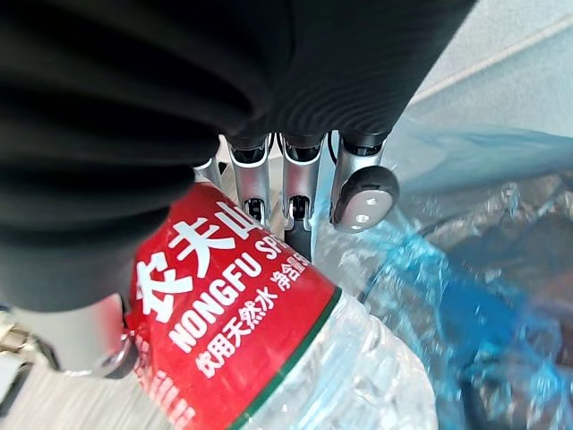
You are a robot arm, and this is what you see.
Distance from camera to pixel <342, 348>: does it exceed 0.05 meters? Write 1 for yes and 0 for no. 1
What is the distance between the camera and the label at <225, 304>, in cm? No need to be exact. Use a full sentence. The camera sees the label at <225, 304> at a depth of 8 centimeters.
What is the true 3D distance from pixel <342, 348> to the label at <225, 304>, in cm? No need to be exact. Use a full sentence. The vector from pixel <342, 348> to the label at <225, 304> has a length of 4 centimeters.
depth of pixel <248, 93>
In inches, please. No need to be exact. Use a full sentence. Pixel <248, 93> lies at roughly 2 inches from the camera.
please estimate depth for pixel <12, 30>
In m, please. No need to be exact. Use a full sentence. The range from the camera to pixel <12, 30> is 0.03 meters.
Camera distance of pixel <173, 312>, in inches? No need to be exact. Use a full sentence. Seen from the camera, pixel <173, 312> lies at a depth of 3 inches.
